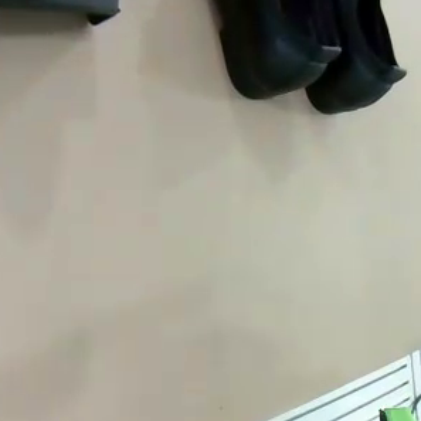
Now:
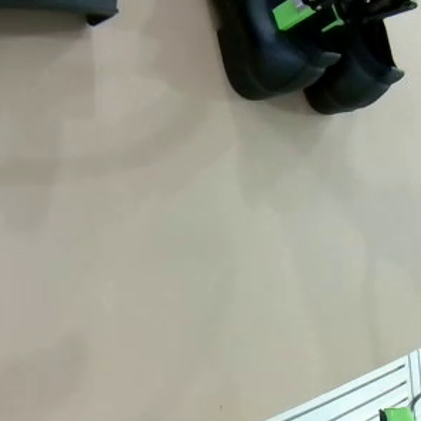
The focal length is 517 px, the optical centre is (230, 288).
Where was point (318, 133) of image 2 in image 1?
[320, 133]
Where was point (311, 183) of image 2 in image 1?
[313, 183]
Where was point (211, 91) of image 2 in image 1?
[213, 90]
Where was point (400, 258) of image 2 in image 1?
[402, 258]
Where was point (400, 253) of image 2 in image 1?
[402, 252]
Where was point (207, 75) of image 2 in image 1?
[209, 75]
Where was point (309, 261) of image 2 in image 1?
[311, 261]
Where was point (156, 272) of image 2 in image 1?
[158, 273]
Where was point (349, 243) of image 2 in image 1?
[351, 243]
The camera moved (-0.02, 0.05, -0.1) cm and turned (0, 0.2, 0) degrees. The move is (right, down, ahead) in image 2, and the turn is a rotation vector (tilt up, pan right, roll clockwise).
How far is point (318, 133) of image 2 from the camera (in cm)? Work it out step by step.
Match in image 1: (320, 133)
Lens distortion: too large to triangulate
Depth ≈ 53.5 cm
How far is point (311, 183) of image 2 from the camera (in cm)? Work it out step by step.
Match in image 1: (313, 183)
Lens distortion: small
With the camera's turn undone = (313, 183) rotated by (0, -0.2, 0) degrees = (311, 183)
Disparity in x = 311 - 311 = 0 px, too small to triangulate
Depth ≈ 52.6 cm
